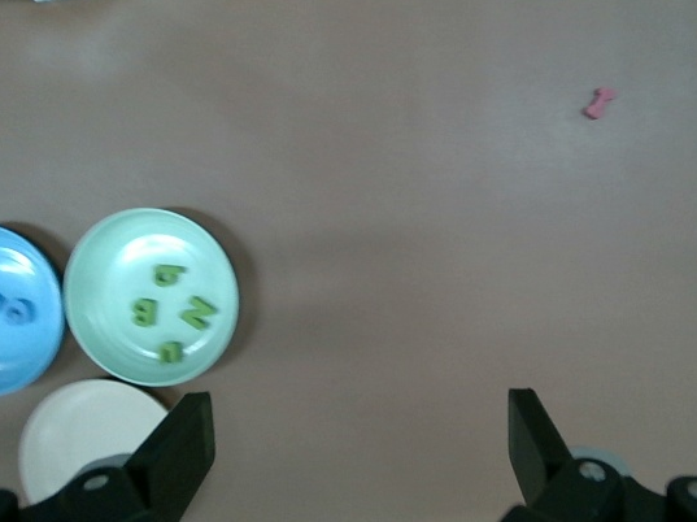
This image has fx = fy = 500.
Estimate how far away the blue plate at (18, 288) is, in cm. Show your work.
True size ≈ 17.4 cm
Edge pixels: (20, 236), (20, 387)
Size in pixels = 387 - 236 = 151 px
Depth = focal length × true size / size in pixels = 500 × 17.4 / 151 = 57.6 cm
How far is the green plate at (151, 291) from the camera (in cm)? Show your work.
True size ≈ 19.6 cm
Edge pixels: (151, 209), (151, 385)
Size in pixels = 385 - 209 = 176 px
Depth = focal length × true size / size in pixels = 500 × 19.6 / 176 = 55.7 cm
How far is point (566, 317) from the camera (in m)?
0.540
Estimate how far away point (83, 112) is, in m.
0.571
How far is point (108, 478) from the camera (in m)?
0.103
